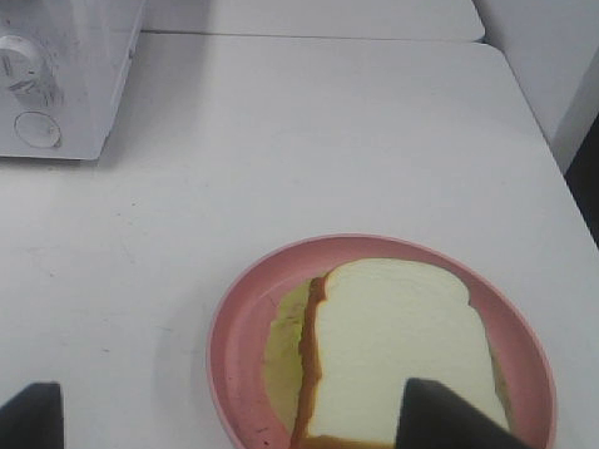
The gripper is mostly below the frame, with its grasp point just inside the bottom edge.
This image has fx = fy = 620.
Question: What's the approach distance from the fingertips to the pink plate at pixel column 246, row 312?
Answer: 11 inches.

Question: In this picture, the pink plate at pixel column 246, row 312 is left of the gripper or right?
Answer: Right.

